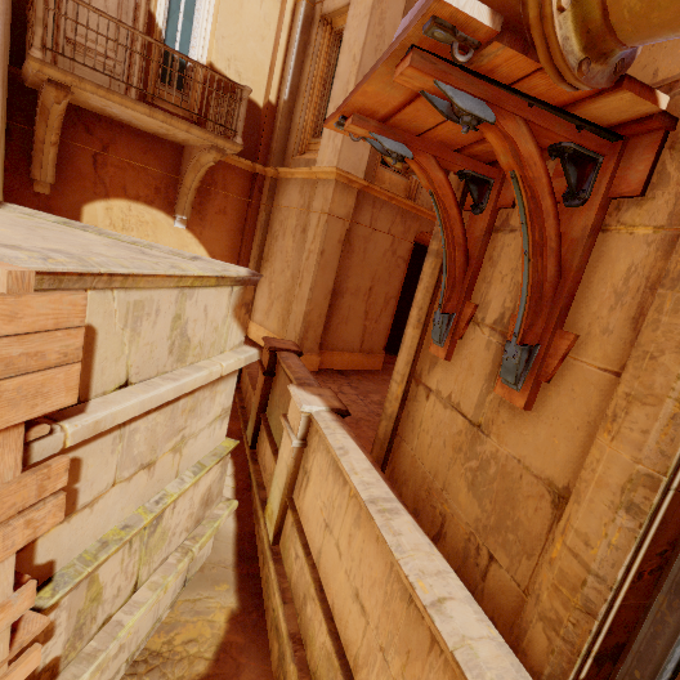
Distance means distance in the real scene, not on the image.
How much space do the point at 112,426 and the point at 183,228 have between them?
884 centimetres

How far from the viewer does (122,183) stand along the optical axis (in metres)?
9.88

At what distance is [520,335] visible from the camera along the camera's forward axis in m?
2.38

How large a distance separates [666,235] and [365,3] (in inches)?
367

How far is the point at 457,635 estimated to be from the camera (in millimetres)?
1949

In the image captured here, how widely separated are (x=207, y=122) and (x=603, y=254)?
1060 cm

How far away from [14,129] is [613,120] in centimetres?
1046

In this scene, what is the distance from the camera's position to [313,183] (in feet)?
33.4

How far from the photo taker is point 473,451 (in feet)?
9.28

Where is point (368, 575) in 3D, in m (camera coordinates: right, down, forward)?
(0.21, 1.67, 2.81)

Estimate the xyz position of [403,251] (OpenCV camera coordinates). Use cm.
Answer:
(177, -236, 1128)

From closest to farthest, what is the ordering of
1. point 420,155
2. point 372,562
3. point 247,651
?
point 372,562 → point 420,155 → point 247,651

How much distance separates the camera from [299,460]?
15.3ft

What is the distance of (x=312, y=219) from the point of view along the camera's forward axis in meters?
9.76

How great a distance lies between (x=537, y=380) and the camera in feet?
7.65

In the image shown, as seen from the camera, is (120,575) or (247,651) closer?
(120,575)

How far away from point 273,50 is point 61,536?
1181cm

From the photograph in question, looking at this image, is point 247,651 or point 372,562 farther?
point 247,651

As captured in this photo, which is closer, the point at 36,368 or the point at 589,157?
the point at 36,368

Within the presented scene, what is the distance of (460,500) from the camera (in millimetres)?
2853

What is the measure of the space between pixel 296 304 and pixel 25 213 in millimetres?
5703

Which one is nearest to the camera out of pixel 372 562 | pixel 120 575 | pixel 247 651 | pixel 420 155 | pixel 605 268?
pixel 605 268

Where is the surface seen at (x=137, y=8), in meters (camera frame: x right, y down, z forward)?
(-4.05, -6.66, 9.07)
